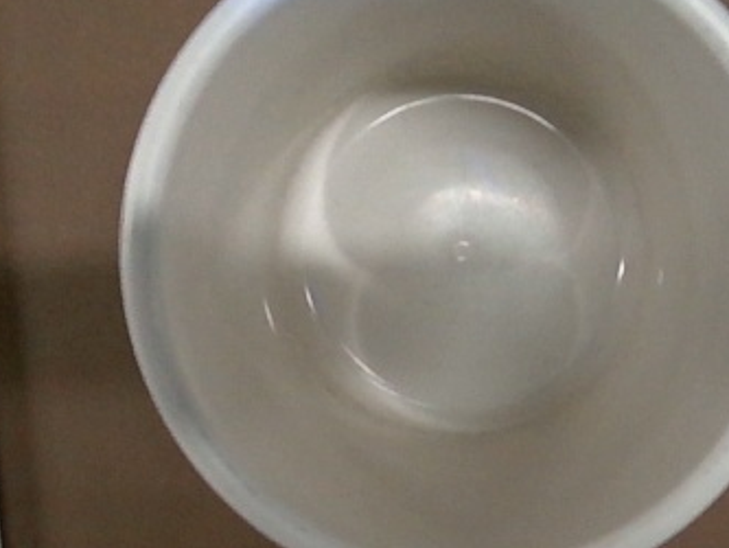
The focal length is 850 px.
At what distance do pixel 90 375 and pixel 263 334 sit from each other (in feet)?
0.170

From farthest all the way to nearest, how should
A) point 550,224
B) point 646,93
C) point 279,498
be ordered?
point 550,224
point 646,93
point 279,498

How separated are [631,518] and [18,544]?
0.161 metres

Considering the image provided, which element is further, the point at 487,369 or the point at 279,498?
the point at 487,369

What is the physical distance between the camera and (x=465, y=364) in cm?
19.9

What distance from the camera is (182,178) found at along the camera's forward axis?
135mm

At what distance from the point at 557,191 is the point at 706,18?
0.084 metres

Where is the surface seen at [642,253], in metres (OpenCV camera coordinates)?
(0.062, -0.005, 0.183)

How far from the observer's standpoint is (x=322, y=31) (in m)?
0.148

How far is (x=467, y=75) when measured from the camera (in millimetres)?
188

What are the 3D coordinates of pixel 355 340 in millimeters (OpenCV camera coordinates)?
(-2, 16, 202)

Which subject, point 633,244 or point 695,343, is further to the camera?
point 633,244

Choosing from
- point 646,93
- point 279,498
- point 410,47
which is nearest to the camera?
point 279,498

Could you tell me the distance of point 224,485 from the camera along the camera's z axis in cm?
12.0

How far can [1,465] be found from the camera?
215mm

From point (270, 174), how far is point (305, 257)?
0.083 ft

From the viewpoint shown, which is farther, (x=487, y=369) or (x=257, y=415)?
(x=487, y=369)

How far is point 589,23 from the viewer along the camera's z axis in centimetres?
13.5

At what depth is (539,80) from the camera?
0.178m

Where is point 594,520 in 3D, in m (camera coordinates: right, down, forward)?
(0.035, 0.037, 0.123)

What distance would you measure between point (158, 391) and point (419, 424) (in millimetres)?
88

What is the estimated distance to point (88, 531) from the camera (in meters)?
0.213

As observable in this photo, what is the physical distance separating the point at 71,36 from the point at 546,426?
14.1cm
